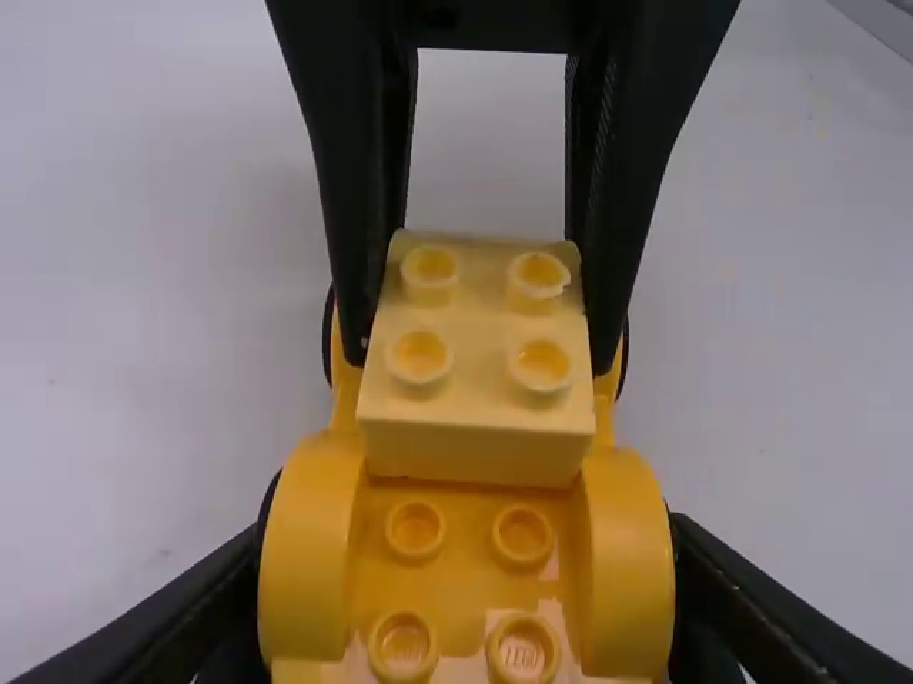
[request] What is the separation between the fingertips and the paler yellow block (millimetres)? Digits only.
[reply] 34
